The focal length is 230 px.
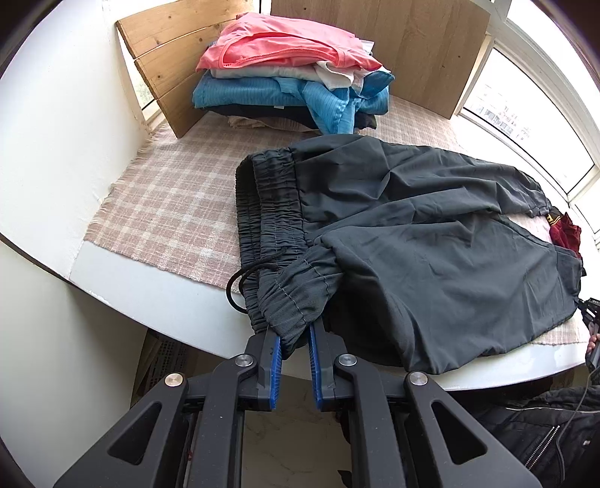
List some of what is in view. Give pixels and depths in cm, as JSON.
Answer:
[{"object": "white round table", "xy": [150, 297], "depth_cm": 23.7}, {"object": "pink-and-white checked woven mat", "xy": [176, 214], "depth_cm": 28.4}, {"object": "dark grey woven trousers", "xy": [413, 240], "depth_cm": 24.3}]

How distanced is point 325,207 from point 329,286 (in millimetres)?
156

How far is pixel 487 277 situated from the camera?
0.783 feet

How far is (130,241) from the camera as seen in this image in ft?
0.859

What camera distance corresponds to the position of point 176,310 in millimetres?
234

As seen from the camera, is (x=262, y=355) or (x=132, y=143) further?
(x=132, y=143)

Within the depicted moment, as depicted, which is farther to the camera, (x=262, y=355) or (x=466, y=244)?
(x=466, y=244)

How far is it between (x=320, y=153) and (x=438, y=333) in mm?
239

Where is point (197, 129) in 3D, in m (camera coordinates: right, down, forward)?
(-0.187, -0.234, 0.364)

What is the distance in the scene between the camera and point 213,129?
0.364 metres

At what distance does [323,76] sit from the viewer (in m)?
0.253

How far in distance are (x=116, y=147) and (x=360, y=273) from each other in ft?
1.371

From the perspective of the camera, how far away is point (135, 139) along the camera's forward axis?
0.314 metres

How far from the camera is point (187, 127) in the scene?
1.169ft

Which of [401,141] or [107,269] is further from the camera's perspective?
[401,141]

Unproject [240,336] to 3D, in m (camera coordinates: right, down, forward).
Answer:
(-0.058, 0.089, 0.230)

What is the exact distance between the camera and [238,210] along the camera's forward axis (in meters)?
0.276

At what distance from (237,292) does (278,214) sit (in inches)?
3.87
